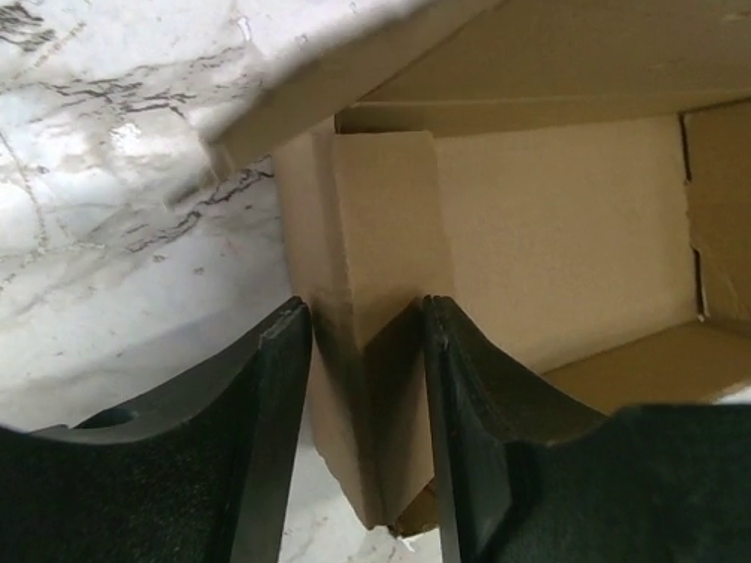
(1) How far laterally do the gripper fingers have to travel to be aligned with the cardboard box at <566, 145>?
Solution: Right: 71mm
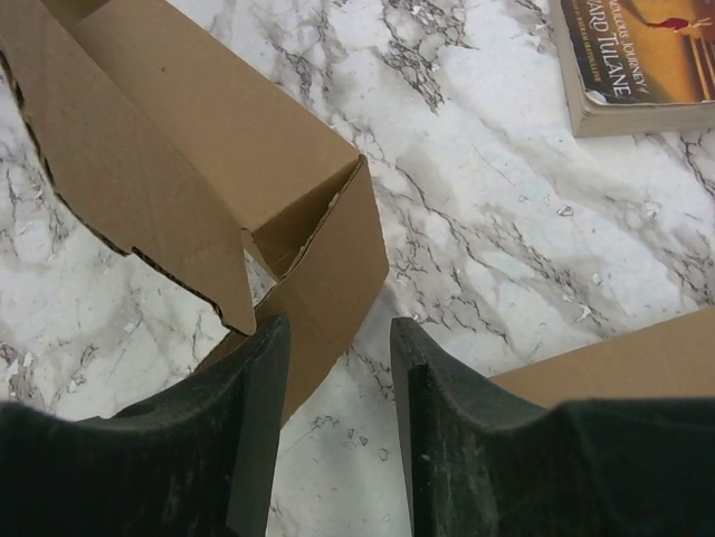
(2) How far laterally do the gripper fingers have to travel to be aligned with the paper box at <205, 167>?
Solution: Left: 48mm
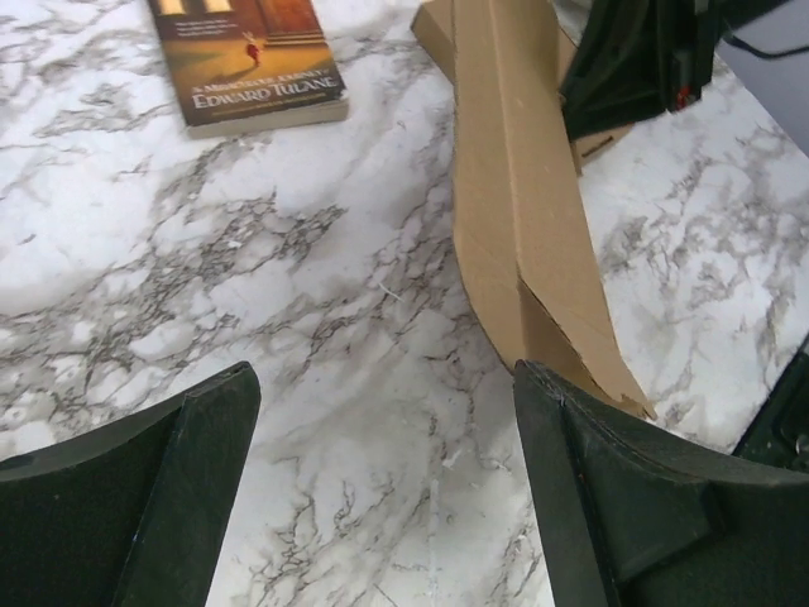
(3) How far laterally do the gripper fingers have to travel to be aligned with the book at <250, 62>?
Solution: Left: 115mm
